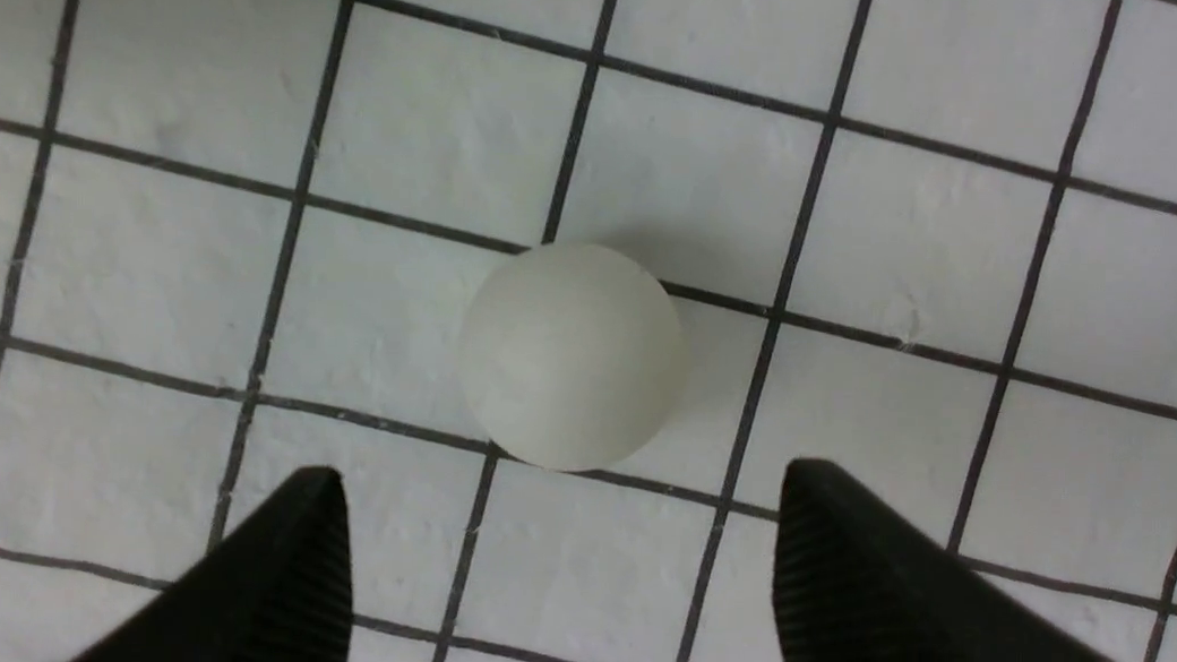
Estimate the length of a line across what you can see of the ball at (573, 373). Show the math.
Real size ~ 4.1 cm
Endpoints: (573, 244), (573, 470)
Size in pixels = 470 - 244 = 226 px
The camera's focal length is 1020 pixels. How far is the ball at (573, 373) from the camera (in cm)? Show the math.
Depth = focal length * real size / size in pixels = 1020 * 4.1 / 226 = 18.5 cm
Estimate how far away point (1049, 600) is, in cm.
21.0
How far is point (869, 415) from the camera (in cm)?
20.5
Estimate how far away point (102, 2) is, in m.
0.194
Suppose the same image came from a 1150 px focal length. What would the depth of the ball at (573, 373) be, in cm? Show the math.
Depth = focal length * real size / size in pixels = 1150 * 4.1 / 226 = 20.9 cm
